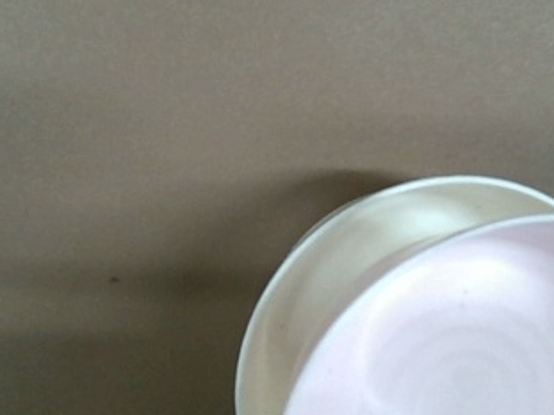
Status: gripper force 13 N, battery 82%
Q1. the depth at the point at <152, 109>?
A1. About 8.2 in.

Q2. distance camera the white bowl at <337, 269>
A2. About 7.5 in.

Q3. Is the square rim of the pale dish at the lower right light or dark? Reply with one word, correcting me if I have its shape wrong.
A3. Round

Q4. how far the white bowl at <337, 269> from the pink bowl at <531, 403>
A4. About 2.7 in.

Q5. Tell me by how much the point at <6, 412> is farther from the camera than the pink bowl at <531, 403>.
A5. About 1.3 in.

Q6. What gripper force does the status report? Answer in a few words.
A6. 13 N

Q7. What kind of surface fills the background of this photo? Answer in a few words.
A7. A plain brown surface

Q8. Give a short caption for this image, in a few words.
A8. Two pale bowls, partly in view

